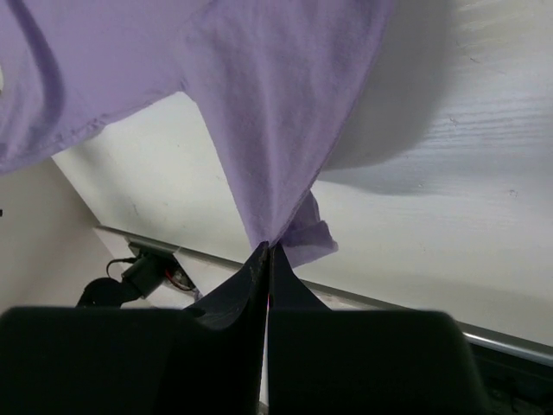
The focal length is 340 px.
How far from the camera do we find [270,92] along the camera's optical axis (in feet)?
0.661

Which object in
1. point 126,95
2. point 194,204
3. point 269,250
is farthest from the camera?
point 194,204

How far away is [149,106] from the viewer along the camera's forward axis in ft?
1.121

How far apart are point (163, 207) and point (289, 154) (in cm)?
32.8

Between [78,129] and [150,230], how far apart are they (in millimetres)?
206

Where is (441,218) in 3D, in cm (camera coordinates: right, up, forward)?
(9.9, -0.8, 21.2)

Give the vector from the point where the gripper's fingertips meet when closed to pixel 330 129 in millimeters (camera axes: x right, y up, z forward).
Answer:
(32, 61, 40)

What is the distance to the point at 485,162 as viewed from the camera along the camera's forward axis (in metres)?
0.176

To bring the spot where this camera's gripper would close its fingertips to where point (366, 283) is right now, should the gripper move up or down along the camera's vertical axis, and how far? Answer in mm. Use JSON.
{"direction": "down", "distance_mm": 50}

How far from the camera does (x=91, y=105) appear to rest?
40.0cm

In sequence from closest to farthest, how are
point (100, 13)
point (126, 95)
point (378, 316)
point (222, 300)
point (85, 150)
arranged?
point (378, 316) → point (222, 300) → point (100, 13) → point (126, 95) → point (85, 150)

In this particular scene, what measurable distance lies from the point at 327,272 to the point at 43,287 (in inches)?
28.72

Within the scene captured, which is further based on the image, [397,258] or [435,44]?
[397,258]

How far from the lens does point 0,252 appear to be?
694mm

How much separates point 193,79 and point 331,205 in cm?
13.8

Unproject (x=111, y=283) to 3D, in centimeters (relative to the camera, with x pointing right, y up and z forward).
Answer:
(-28.8, -13.1, 56.3)

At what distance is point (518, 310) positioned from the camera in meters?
0.218

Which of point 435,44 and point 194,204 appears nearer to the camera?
point 435,44

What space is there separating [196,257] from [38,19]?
33.9 cm

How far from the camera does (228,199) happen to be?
0.356 m

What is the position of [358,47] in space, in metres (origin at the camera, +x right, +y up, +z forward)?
(0.036, 0.077, 0.166)

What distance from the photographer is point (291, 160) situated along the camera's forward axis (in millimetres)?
205

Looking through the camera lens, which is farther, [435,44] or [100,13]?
[100,13]

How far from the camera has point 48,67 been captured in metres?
0.390

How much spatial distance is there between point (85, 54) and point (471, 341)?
443 mm

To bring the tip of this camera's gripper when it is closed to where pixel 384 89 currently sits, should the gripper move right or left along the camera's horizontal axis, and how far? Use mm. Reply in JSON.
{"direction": "right", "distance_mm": 61}

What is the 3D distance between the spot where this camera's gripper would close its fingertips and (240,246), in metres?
0.262
